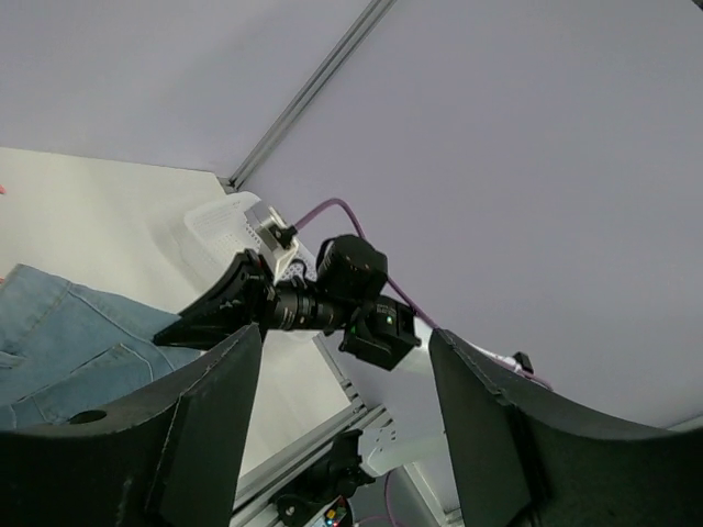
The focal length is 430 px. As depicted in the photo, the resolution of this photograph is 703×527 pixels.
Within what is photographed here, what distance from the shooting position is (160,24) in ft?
2.372

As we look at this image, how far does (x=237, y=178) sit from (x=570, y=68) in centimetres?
83.5

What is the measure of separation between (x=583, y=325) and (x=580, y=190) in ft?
0.829

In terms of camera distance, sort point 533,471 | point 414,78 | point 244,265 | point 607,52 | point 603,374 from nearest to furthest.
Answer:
point 533,471 → point 244,265 → point 607,52 → point 603,374 → point 414,78

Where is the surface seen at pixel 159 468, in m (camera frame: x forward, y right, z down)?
(0.065, -0.029, 0.031)

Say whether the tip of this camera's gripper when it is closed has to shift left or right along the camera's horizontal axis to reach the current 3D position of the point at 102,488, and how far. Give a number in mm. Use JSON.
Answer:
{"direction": "left", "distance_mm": 31}

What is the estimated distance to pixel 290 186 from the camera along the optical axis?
1127 mm

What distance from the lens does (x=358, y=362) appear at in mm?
1063

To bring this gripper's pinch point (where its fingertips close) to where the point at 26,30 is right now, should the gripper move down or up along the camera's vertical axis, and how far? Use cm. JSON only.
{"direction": "up", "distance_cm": 36.9}

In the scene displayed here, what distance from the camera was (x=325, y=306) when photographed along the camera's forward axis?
1.595 feet

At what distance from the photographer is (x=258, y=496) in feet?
2.241

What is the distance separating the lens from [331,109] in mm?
1034

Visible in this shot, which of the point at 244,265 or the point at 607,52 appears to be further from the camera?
the point at 607,52

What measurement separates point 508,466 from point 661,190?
821 mm

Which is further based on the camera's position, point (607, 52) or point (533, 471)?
point (607, 52)

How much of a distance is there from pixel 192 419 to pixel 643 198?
85.0cm

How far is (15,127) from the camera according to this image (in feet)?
2.385

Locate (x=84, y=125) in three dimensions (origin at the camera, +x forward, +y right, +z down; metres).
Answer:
(0.796, -0.506, -0.267)

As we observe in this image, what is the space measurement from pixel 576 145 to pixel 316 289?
0.586m

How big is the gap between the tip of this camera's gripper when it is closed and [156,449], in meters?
0.090

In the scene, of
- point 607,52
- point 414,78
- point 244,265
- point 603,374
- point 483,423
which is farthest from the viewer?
point 414,78

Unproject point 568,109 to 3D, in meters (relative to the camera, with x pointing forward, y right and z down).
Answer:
(0.770, 0.391, -0.287)

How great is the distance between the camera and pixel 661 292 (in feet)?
2.401

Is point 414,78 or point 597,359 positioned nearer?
point 597,359

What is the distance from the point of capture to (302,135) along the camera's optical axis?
3.568 ft

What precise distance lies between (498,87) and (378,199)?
340 mm

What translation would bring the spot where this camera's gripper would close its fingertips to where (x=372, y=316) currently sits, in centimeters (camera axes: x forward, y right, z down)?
(35.5, 2.5, 3.9)
